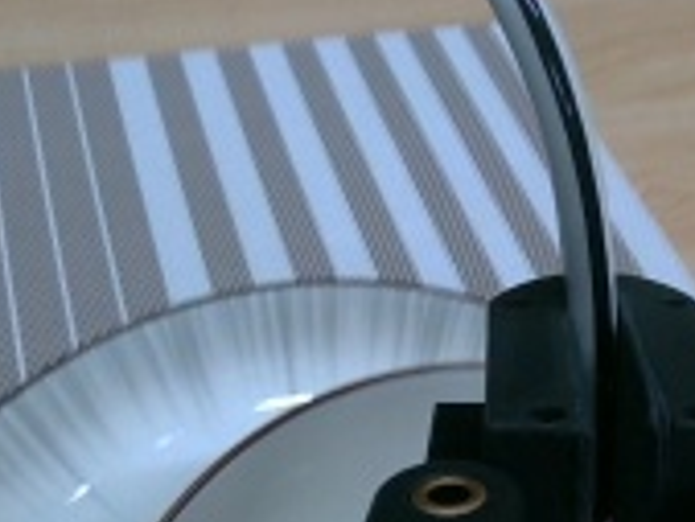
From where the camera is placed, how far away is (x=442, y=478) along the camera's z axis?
0.073 m

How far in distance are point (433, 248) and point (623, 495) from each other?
7.23 inches

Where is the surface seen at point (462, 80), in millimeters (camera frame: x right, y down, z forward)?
(42, -64, 319)

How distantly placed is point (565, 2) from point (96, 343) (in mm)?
244

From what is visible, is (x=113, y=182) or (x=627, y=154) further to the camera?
(x=627, y=154)

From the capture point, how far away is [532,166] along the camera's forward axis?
292mm

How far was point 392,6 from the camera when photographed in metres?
0.345

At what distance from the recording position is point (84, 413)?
0.653ft

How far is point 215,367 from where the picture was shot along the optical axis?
0.693 ft

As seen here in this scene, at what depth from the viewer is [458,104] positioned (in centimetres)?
31.0

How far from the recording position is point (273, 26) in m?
0.331

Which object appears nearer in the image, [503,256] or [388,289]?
[388,289]

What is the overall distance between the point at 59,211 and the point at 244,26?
0.336 ft

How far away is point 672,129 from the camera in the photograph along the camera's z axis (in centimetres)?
31.1

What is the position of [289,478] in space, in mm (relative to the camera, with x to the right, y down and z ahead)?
(-8, 34, 139)

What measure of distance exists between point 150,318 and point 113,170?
0.291 ft

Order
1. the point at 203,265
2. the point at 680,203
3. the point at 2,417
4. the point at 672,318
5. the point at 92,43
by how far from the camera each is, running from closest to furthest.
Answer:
1. the point at 672,318
2. the point at 2,417
3. the point at 203,265
4. the point at 680,203
5. the point at 92,43

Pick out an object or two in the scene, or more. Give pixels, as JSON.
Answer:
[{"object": "bowl", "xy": [248, 511]}]
